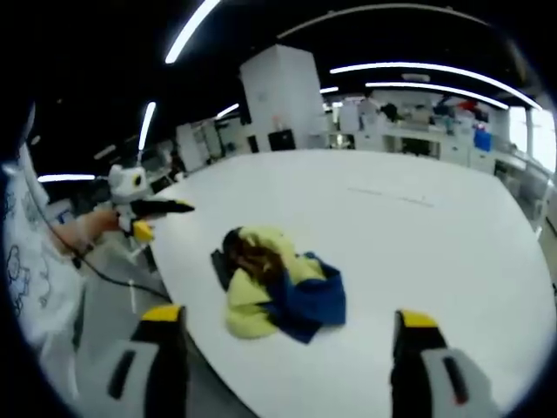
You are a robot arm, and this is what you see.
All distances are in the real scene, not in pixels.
Query: For the log: distance between the spot at pixel (254, 318) and the spot at pixel (423, 113)?
Result: ~247.2 in
Query: For the log: distance between the spot at pixel (294, 185) and the spot at pixel (297, 367)?
Result: ~23.8 in
Query: For the log: distance between the spot at pixel (361, 124) and the spot at pixel (270, 334)?
Result: ~105.6 in
